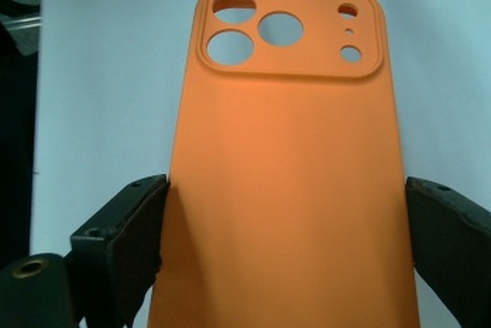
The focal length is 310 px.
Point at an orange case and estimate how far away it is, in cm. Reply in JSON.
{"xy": [288, 250], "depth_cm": 8.0}
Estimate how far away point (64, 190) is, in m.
0.18
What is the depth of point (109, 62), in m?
0.21
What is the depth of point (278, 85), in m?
0.09
